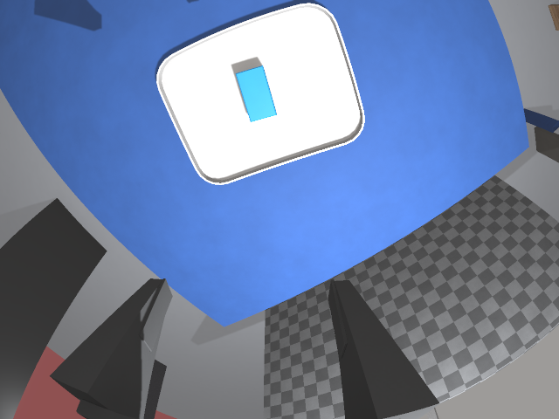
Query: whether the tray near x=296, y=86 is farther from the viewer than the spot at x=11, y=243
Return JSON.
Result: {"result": false}
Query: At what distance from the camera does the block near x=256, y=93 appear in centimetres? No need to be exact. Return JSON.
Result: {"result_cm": 29}
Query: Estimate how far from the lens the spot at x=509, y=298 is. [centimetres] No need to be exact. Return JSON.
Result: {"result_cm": 33}
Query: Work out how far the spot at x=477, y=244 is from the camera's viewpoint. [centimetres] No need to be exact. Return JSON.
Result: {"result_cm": 47}
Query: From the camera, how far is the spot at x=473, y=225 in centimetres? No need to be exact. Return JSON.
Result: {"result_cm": 51}
